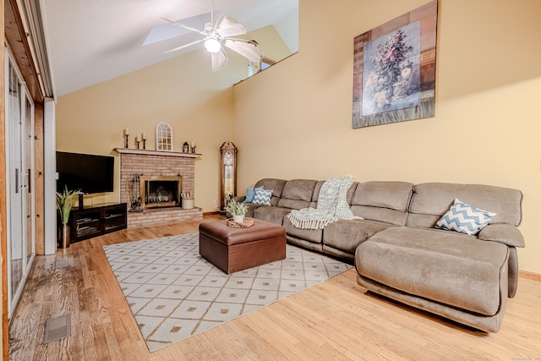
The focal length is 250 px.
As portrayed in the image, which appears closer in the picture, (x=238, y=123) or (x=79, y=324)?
(x=79, y=324)

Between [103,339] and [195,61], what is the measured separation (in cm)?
573

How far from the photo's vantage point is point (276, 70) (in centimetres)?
536

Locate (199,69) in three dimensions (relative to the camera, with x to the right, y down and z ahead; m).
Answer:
(-1.65, -2.60, 5.92)

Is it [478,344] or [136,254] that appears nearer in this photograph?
[478,344]

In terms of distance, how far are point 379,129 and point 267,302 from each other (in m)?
2.82

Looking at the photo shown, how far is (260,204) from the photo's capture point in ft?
15.2

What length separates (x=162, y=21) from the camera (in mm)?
3197

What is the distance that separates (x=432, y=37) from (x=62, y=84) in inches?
198

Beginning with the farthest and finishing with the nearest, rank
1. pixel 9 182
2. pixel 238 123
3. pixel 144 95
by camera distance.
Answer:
pixel 238 123
pixel 144 95
pixel 9 182

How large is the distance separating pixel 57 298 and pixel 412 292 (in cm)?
274

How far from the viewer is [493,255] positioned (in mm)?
1682

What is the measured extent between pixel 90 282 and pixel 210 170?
3995 mm

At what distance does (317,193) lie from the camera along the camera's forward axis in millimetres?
4055

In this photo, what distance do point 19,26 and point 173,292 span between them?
207 cm

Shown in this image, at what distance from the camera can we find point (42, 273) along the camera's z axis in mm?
2510

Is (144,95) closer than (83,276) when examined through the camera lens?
No

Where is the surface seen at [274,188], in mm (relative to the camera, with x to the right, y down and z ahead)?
(73, 146, 4844)

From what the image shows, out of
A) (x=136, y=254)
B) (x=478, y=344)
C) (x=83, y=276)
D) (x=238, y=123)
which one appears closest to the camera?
(x=478, y=344)

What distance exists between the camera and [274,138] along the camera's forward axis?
5.41 meters

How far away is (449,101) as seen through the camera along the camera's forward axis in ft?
9.76

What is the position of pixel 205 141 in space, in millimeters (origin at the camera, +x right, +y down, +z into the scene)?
(-1554, -935, 6074)

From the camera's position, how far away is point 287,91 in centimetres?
509
